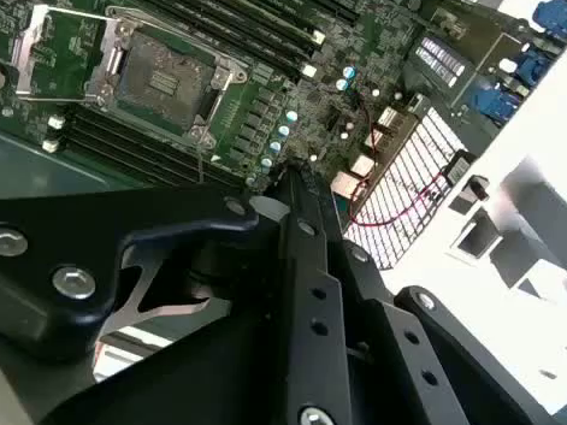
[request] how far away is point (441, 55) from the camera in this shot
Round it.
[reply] In camera coordinates, point (441, 55) has a depth of 28 cm.
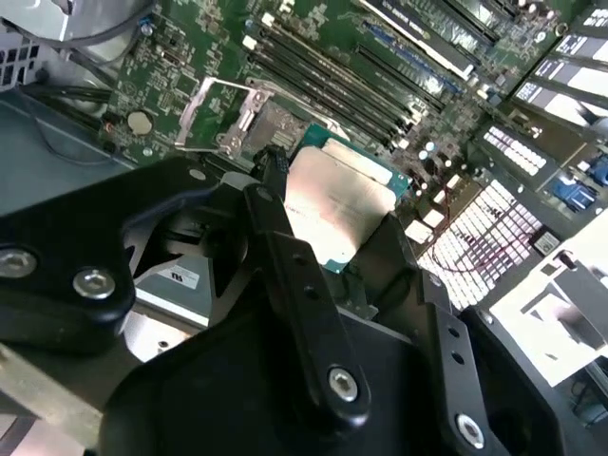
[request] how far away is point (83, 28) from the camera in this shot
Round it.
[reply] In camera coordinates, point (83, 28) has a depth of 28 cm.
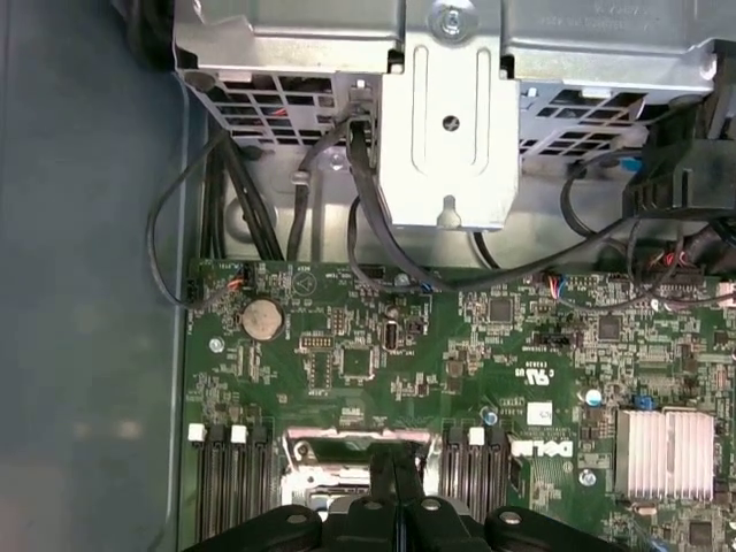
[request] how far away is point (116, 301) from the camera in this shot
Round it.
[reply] In camera coordinates, point (116, 301) has a depth of 17 cm.
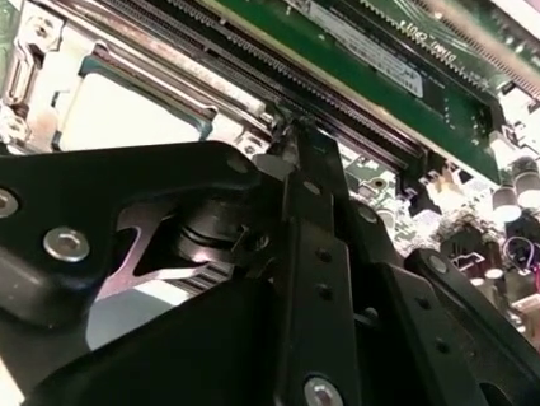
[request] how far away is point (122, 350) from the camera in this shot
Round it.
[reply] In camera coordinates, point (122, 350) has a depth of 7 cm.
